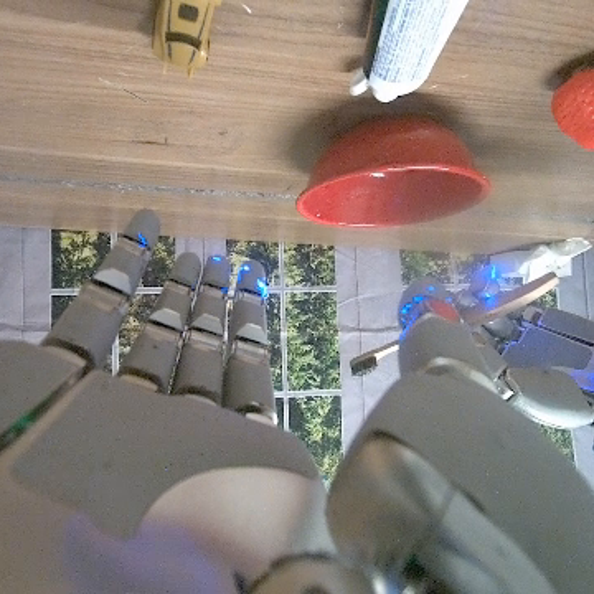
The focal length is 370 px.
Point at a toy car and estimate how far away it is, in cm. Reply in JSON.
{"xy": [182, 30], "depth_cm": 20.0}
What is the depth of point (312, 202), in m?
0.365
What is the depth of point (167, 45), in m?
0.207
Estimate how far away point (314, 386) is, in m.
0.757
